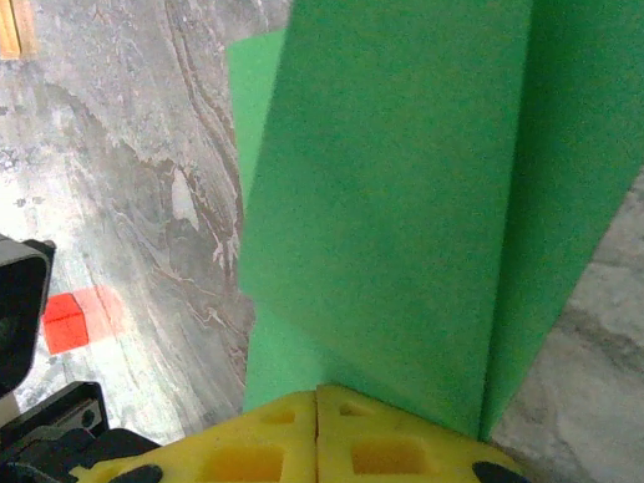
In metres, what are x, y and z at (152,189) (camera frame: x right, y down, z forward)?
(-0.062, -0.019, 0.177)

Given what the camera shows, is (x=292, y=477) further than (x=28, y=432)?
No

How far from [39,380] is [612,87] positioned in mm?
797

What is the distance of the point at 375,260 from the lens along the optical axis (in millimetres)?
70

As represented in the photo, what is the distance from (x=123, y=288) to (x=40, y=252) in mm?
134

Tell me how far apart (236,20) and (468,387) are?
3.38 inches

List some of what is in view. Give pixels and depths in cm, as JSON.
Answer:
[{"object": "red block", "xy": [66, 321], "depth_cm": 39.4}]

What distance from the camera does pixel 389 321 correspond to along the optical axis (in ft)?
0.239

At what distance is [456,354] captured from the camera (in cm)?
6.7

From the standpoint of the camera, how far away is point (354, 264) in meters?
0.073

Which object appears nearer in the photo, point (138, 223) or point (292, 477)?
point (292, 477)

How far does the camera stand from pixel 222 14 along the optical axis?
0.353 feet

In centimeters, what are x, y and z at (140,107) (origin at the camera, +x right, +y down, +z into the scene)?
(-6.4, -4.7, 17.0)

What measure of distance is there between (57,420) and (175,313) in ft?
0.169

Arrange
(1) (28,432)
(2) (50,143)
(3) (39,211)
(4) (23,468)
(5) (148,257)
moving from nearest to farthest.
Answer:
(4) (23,468) → (1) (28,432) → (5) (148,257) → (2) (50,143) → (3) (39,211)

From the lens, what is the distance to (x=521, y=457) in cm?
6.6

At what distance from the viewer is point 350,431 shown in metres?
0.074

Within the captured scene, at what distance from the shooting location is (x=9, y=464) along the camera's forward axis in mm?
131
